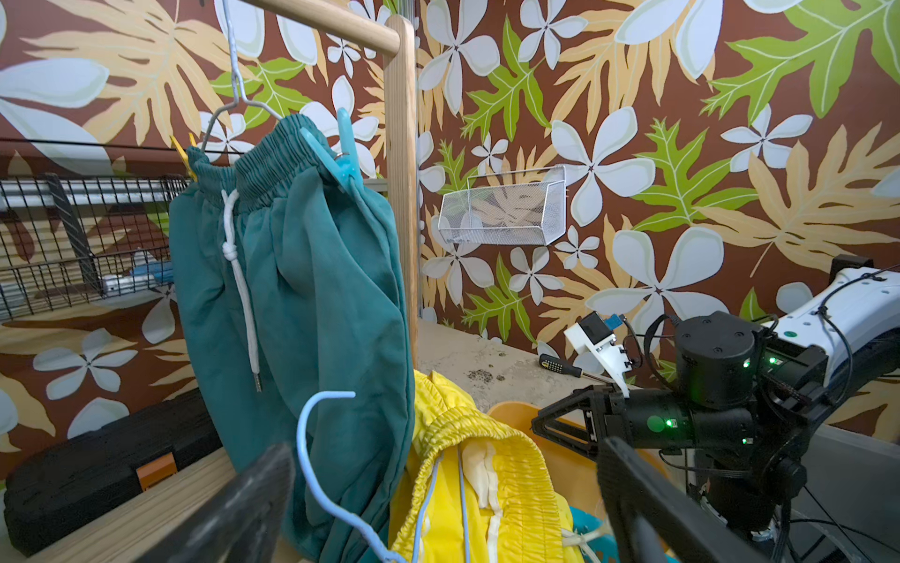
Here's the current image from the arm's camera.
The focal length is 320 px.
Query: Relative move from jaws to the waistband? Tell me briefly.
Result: 14.2 cm left, 4.7 cm up and 19.0 cm forward, gripper frame.
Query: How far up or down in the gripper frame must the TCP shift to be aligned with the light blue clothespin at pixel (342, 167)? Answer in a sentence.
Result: Nudge it 5.6 cm up.
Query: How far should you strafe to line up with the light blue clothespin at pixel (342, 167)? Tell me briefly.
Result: 6.9 cm left, more or less.
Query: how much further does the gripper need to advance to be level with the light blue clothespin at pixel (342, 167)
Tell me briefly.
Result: Looks like 15.1 cm.
